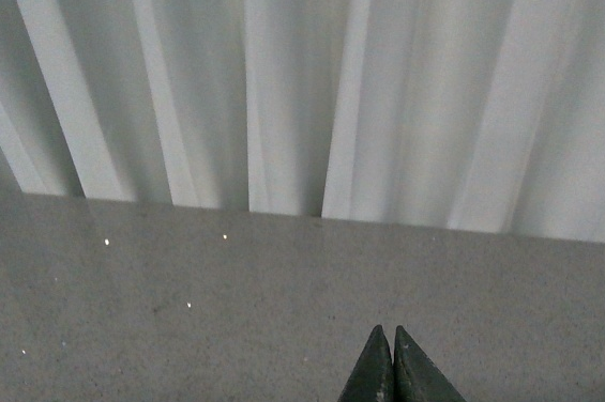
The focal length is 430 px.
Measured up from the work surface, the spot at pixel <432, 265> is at 0.0 centimeters.
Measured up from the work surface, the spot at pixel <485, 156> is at 12.7 centimeters.
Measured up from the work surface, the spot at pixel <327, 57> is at 23.7 centimeters.
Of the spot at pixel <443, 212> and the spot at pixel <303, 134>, the spot at pixel <443, 212> is lower.
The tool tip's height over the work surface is 26.0 centimeters.
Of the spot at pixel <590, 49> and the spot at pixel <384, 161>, the spot at pixel <590, 49> is higher.
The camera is 33.3 centimeters above the work surface.
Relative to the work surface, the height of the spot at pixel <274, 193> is 4.1 centimeters.
